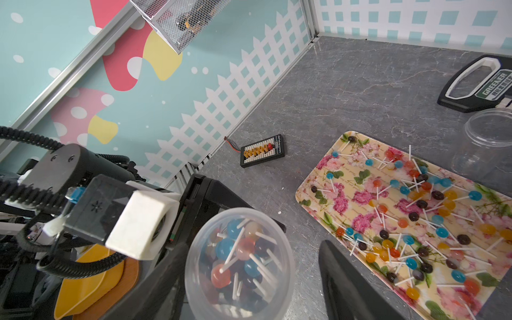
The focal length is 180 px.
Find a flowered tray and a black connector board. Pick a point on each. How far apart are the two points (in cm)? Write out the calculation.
Flowered tray: pixel (338, 208), depth ≈ 39.5 cm
Black connector board: pixel (265, 150), depth ≈ 59.1 cm
Gap in the image plane ≈ 19.2 cm
Depth gap = 59.1 − 39.5 = 19.6 cm
Distance = √(gap in the image plane² + depth gap²) = √(19.2² + 19.6²) = 27.4 cm
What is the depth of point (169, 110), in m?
0.618
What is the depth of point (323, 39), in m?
0.748
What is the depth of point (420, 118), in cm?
41.5
